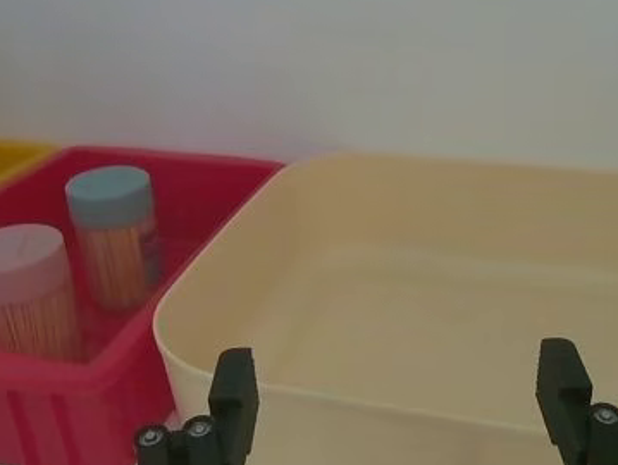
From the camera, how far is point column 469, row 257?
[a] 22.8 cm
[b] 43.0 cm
b
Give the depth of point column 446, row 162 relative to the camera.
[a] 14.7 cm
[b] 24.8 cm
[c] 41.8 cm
c
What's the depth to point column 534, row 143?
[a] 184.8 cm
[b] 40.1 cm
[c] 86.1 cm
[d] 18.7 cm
b
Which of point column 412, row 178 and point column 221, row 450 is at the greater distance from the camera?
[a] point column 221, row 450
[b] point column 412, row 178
b
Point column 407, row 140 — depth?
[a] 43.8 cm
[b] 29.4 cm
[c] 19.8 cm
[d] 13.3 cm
a
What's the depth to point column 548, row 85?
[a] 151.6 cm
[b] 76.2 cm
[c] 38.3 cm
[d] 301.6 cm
c
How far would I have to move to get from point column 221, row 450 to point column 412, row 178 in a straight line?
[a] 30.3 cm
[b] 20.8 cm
a
